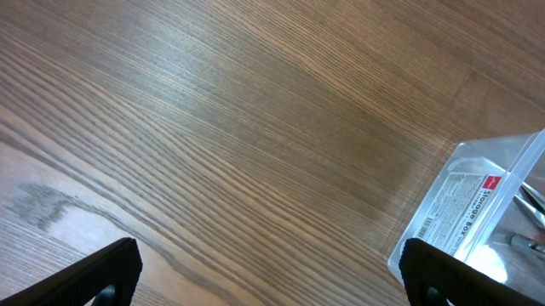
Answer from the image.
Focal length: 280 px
Q: The white label at <458, 203>, left of the hand or right of it?
A: Right for the white label at <458, 203>.
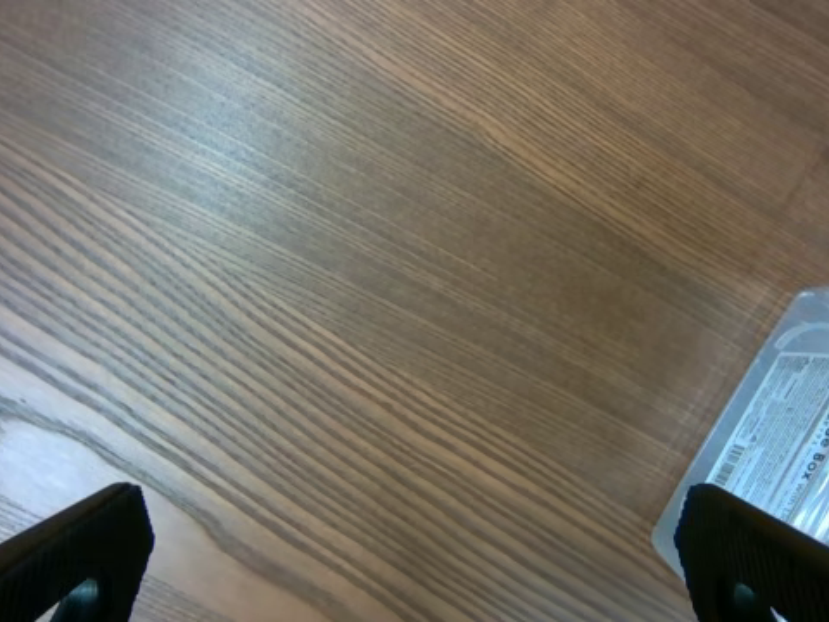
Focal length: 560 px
Q: The white label at <769, 465>, left of the hand or right of it?
A: Right for the white label at <769, 465>.
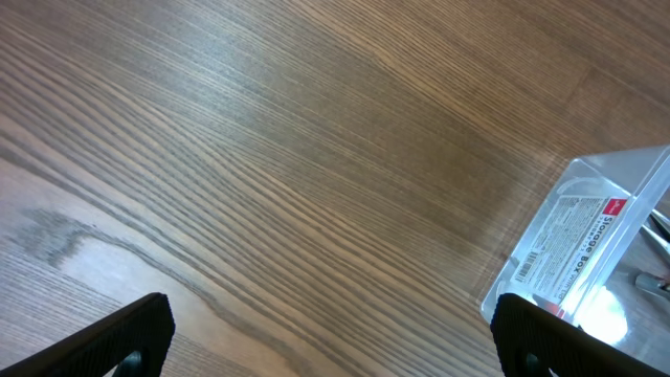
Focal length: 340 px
Q: The white label at <580, 219>, left of the hand or right of it?
A: Right for the white label at <580, 219>.
